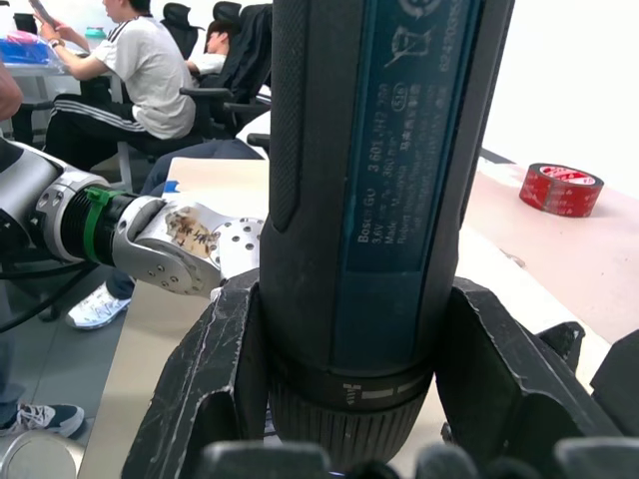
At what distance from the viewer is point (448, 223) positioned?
6.3 cm

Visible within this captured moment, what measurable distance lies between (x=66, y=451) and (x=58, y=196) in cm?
21.0

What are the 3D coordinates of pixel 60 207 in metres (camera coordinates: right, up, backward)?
(-0.174, 0.020, -0.262)

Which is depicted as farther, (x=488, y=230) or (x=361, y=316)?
(x=488, y=230)

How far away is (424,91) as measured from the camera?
0.181 ft

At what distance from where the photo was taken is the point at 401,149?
0.187 feet

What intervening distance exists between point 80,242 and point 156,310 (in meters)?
0.078

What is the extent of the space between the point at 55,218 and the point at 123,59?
5.654 feet

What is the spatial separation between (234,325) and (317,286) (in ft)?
0.051

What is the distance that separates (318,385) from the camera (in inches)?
2.86

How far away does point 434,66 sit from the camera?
0.055 m

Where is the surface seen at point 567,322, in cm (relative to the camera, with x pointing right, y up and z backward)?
(7.3, -2.6, -11.6)

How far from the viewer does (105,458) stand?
0.200 m

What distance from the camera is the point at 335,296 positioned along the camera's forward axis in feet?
0.209

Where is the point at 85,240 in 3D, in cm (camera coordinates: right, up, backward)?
(-15.8, -0.3, -26.3)

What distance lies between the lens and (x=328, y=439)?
78mm

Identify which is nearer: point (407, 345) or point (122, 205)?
point (407, 345)

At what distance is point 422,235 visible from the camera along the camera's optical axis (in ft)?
0.201

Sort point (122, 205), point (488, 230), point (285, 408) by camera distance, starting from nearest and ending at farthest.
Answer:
point (285, 408) < point (122, 205) < point (488, 230)

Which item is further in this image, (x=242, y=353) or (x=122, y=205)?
(x=122, y=205)

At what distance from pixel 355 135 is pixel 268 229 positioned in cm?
2.2

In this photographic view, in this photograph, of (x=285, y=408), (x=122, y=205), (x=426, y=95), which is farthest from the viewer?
(x=122, y=205)

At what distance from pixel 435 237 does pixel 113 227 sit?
25.1 cm
